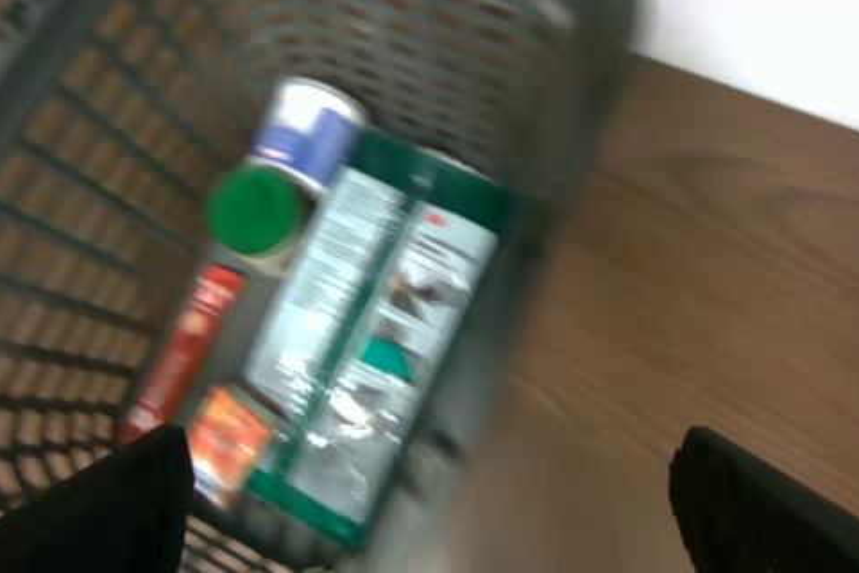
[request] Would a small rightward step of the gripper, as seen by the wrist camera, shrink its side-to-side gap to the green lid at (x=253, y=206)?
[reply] No.
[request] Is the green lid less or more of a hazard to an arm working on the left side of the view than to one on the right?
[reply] More.
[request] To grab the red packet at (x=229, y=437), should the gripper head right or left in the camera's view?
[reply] Left.
